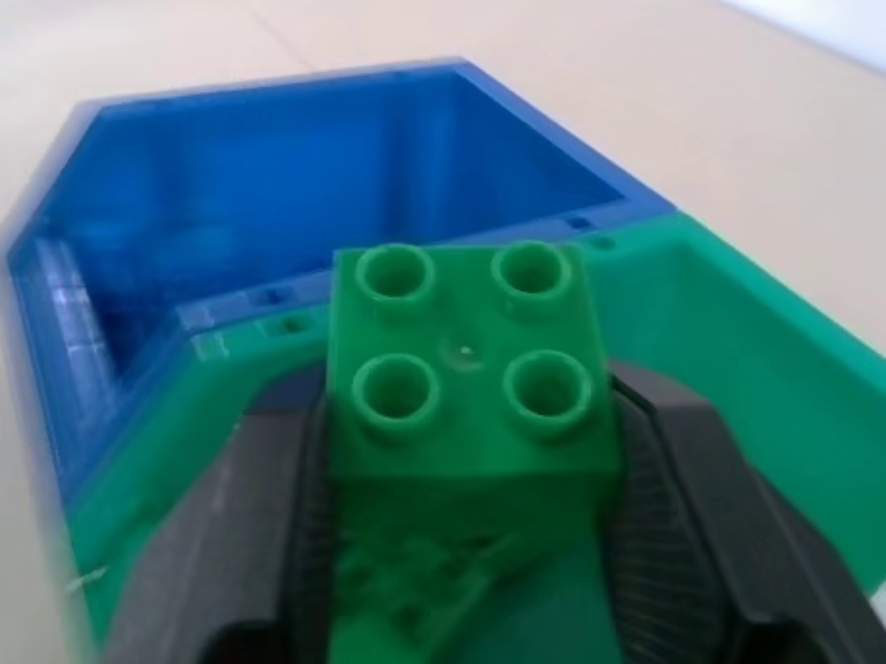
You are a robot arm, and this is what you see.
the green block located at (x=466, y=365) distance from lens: 3.4 inches.
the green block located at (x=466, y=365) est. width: 1.2 inches.
